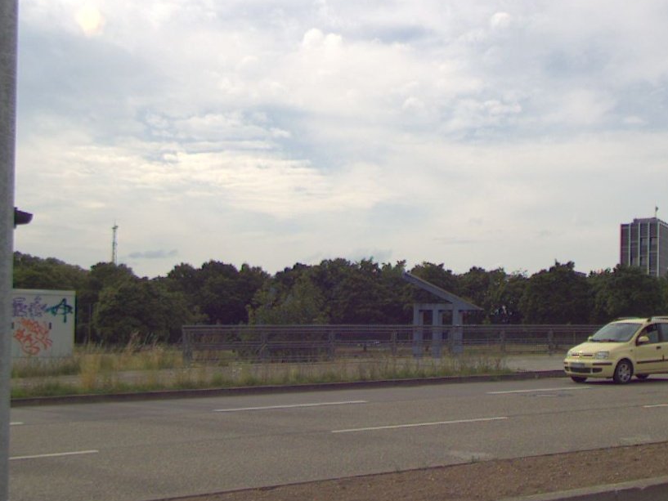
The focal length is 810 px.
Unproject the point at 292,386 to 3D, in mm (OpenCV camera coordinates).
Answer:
(-910, 2940, 17931)

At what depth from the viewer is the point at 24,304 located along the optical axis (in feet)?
69.0

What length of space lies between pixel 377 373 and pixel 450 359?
2535mm

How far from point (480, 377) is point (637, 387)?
14.5 ft

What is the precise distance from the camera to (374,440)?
29.5 ft

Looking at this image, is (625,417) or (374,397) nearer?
(625,417)

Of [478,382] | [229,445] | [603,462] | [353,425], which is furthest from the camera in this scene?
[478,382]

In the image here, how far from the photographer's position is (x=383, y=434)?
9644 mm

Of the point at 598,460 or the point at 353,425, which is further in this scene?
the point at 353,425

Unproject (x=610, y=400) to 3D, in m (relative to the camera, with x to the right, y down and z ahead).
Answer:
(4.53, 2.38, 12.91)

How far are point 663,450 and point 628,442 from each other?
1.89ft

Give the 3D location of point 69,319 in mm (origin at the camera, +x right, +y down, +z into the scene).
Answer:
(-6999, 1789, 21527)

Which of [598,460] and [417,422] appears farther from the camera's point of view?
[417,422]

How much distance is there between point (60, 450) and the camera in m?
8.64

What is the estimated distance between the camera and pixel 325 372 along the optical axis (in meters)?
18.8

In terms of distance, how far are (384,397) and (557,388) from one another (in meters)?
3.77

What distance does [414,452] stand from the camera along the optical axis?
27.1 feet

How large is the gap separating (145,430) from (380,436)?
313 centimetres

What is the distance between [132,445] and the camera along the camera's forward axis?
30.0ft

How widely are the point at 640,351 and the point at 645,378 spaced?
4.74 feet

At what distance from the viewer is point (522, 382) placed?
690 inches

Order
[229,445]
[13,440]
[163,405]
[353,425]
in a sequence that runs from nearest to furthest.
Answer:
1. [229,445]
2. [13,440]
3. [353,425]
4. [163,405]

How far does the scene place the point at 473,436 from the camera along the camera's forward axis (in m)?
9.37
